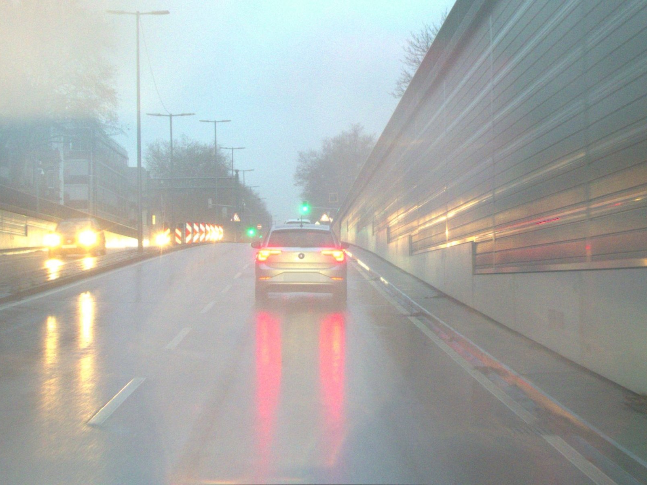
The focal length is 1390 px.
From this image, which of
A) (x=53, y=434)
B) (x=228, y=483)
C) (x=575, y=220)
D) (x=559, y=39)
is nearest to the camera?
(x=228, y=483)

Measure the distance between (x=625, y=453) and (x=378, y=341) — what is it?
15.4m

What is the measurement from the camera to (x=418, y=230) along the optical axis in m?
33.8

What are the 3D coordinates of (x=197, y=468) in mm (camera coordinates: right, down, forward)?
(-805, 1435, 8848)

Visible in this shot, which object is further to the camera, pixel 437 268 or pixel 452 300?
pixel 437 268

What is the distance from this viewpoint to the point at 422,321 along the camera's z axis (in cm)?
2158

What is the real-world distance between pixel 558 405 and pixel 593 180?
2453 millimetres

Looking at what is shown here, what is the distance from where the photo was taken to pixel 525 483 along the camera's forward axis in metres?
8.45

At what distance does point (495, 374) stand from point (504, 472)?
5493 millimetres

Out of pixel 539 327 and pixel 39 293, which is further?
pixel 39 293

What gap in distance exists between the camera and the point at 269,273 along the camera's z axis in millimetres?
24377

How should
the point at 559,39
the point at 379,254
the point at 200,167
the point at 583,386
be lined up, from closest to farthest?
the point at 583,386
the point at 559,39
the point at 379,254
the point at 200,167

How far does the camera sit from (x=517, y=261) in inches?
700

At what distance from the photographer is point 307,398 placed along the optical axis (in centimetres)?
2435

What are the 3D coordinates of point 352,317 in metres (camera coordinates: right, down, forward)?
(0.50, 1.30, 24.40)

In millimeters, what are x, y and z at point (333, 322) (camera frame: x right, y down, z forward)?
(172, 1395, 24386)

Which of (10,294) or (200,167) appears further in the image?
(200,167)

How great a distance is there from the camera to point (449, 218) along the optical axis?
2643 cm

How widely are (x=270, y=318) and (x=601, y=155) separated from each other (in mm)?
12452

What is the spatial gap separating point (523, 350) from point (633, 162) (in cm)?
439

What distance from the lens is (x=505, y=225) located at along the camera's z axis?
18.8 meters

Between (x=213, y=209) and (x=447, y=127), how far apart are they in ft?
165

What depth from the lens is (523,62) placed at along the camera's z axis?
17.2m
